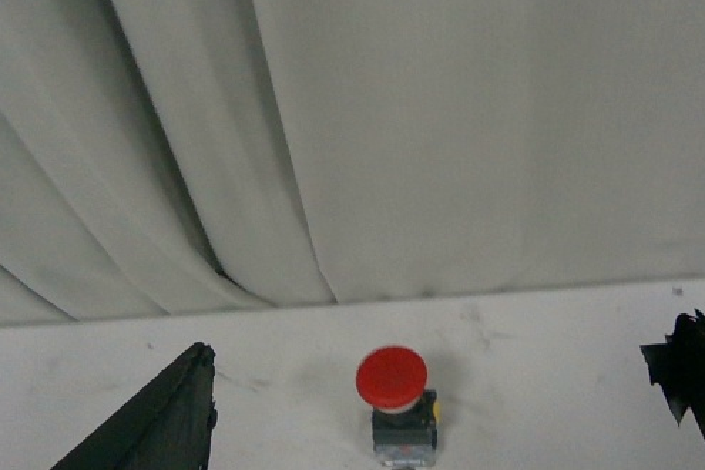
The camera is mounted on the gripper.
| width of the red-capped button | 4 centimeters |
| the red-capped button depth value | 29 centimeters |
